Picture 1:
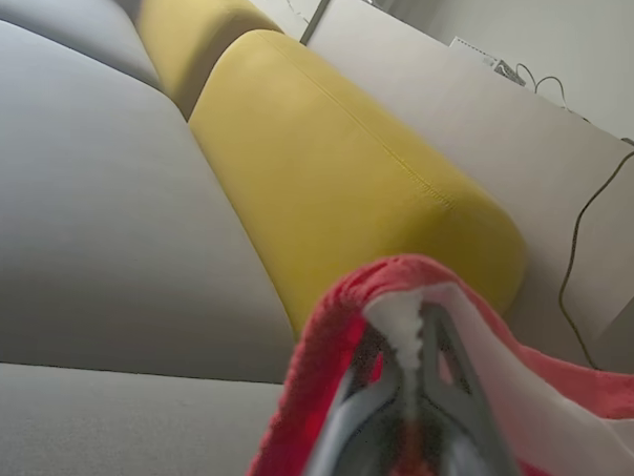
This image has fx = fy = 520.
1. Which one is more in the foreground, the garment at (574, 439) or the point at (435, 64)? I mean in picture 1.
The garment at (574, 439), it seems.
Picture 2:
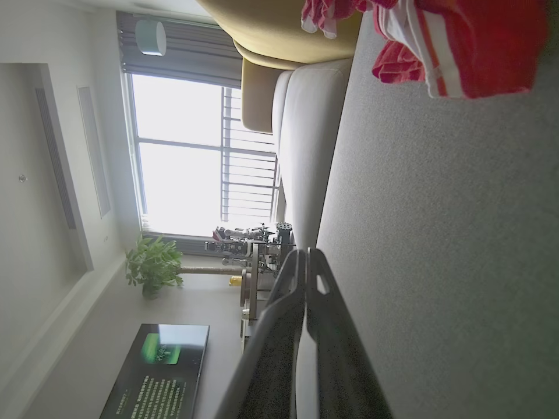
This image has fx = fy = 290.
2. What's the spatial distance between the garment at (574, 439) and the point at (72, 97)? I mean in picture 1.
It comes to 111 cm.
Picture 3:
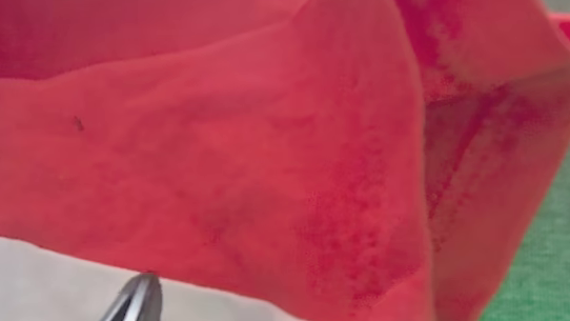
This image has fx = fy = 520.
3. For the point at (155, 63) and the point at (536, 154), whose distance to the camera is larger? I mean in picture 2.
The point at (155, 63) is more distant.
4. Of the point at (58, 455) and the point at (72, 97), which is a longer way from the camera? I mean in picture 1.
The point at (72, 97), by depth.
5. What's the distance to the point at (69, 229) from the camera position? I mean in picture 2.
Approximately 290 cm.
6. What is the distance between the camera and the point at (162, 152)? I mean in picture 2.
Maybe 332 cm.
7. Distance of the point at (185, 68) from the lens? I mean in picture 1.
It's about 163 cm away.
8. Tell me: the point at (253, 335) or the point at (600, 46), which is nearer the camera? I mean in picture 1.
The point at (253, 335).
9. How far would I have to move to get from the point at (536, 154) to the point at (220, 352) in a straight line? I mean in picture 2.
Looks like 291 cm.
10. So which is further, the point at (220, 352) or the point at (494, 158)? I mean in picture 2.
The point at (220, 352), it's more distant.
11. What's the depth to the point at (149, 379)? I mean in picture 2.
About 241 cm from the camera.
